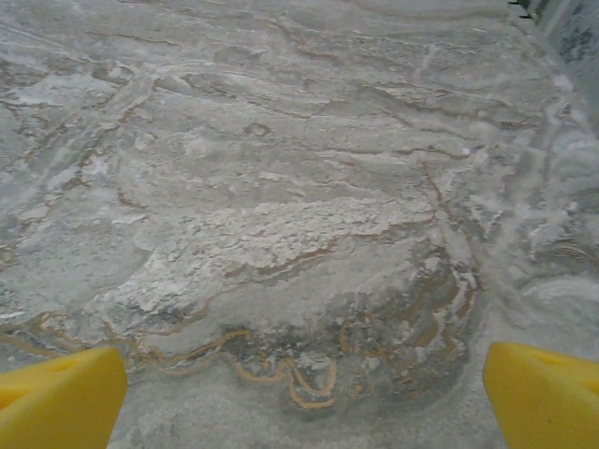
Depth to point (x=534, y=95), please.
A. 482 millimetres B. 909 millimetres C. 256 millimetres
C
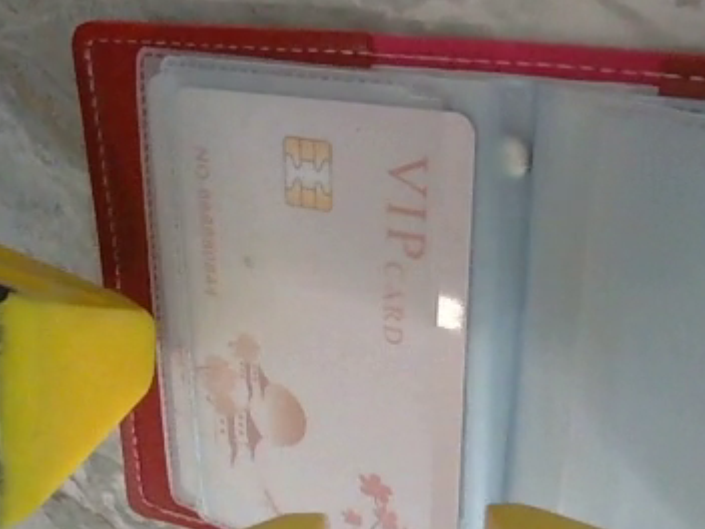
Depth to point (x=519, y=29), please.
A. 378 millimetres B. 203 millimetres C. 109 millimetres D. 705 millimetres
C
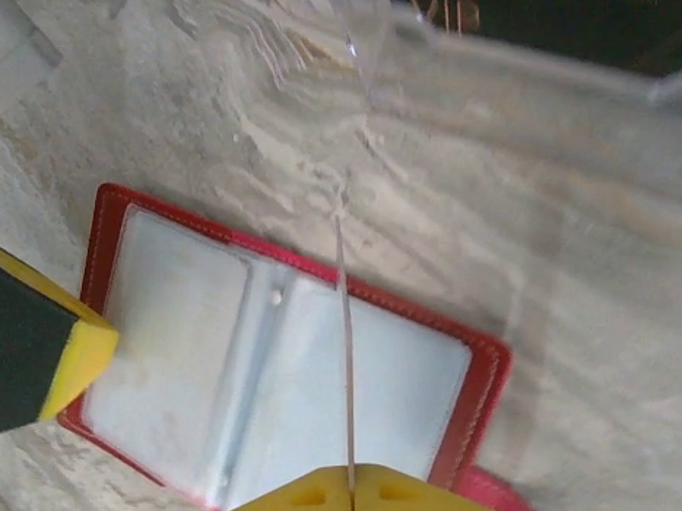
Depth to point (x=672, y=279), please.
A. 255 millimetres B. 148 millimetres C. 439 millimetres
B
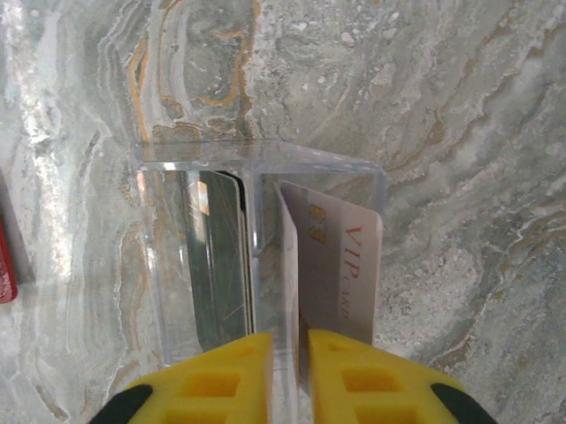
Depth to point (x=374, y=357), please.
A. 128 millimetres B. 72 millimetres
B
